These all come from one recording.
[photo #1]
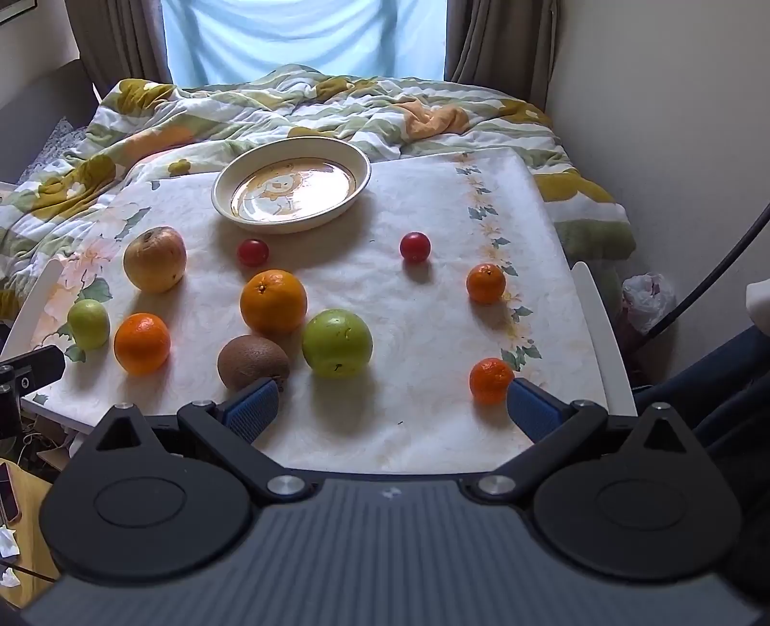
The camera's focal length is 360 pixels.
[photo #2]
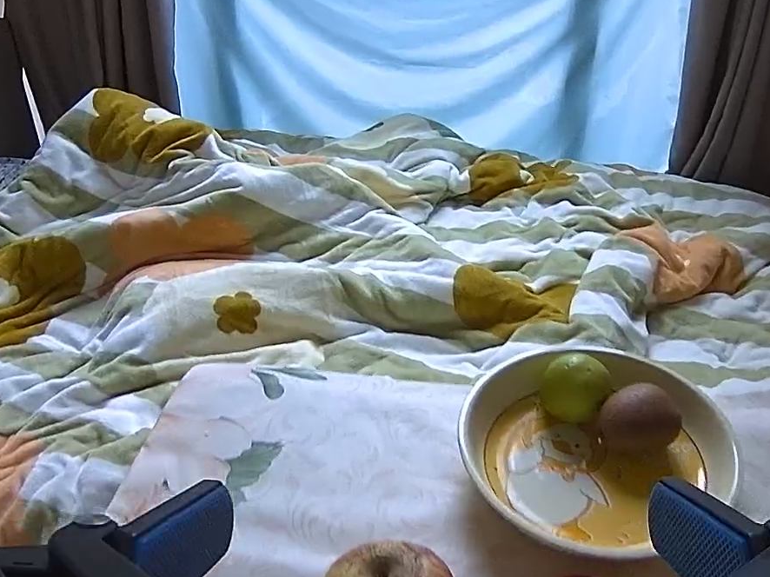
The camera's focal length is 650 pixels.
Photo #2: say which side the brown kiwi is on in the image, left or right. right
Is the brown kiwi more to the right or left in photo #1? left
